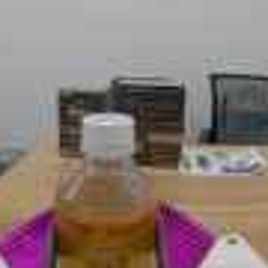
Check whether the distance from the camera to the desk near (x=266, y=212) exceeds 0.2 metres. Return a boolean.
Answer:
True
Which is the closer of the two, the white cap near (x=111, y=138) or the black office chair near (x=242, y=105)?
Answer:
The white cap
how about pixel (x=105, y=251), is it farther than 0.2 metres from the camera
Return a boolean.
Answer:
False
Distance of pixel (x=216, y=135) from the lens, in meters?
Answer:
1.28 metres
